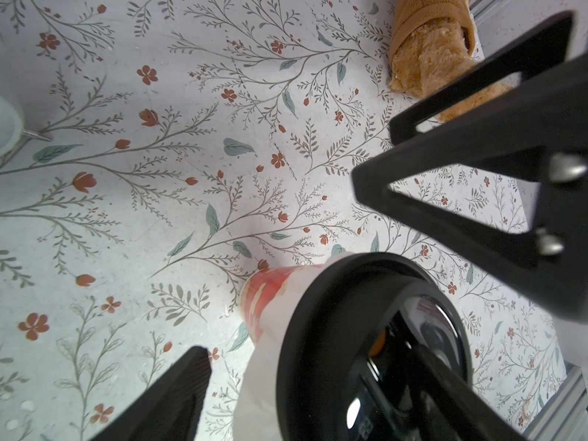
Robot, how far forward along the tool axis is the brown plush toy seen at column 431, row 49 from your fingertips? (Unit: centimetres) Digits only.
28.7

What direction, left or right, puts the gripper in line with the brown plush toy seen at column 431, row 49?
right

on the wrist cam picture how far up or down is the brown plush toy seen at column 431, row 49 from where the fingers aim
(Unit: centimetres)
up: 12.5

